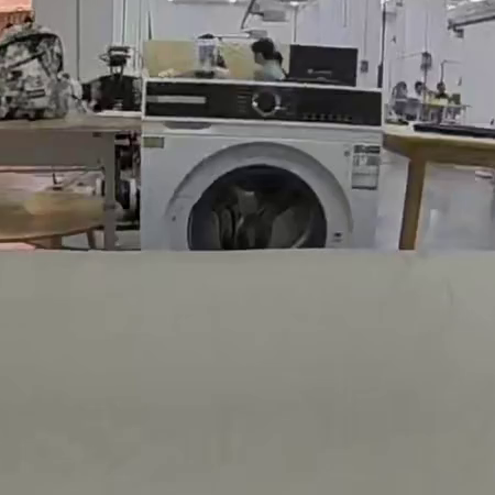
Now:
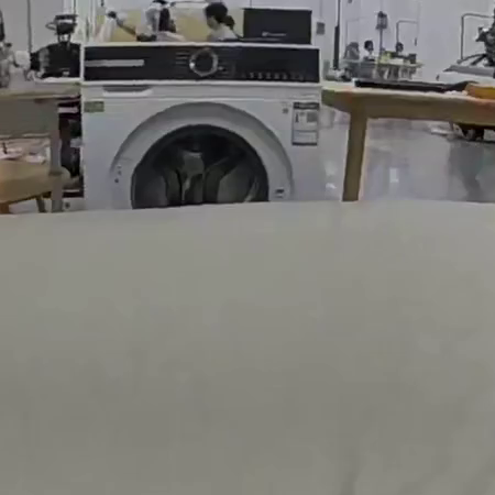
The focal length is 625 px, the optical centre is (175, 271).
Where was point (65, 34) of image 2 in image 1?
[117, 66]
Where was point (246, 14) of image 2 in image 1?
[293, 51]
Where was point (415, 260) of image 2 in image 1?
[489, 315]
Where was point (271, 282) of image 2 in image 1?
[349, 335]
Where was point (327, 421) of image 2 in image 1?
[422, 488]
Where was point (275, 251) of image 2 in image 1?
[349, 301]
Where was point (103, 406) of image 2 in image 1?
[193, 466]
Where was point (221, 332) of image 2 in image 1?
[306, 389]
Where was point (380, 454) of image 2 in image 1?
out of view
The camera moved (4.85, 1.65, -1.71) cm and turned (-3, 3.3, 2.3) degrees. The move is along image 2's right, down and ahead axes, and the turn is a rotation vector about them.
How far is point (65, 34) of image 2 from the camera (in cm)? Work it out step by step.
In image 1: (117, 66)
Lens distortion: too large to triangulate
Estimated depth ≈ 277.8 cm
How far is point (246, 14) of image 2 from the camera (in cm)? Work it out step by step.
In image 1: (293, 51)
Lens distortion: too large to triangulate
Estimated depth ≈ 730.9 cm
